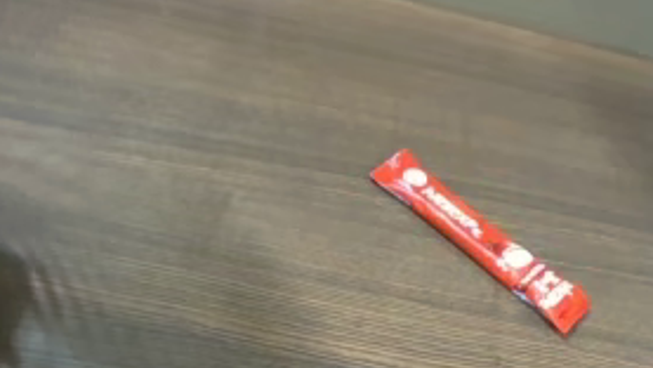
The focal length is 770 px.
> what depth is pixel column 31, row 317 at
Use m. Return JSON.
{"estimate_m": 0.376}
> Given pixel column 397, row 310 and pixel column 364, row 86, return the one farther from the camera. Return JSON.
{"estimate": "pixel column 364, row 86"}
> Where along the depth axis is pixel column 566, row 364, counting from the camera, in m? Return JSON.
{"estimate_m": 0.399}
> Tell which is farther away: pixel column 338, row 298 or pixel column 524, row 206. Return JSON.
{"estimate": "pixel column 524, row 206"}
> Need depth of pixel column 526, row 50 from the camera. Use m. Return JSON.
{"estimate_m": 0.631}
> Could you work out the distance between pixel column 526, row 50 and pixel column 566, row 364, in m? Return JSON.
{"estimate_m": 0.315}
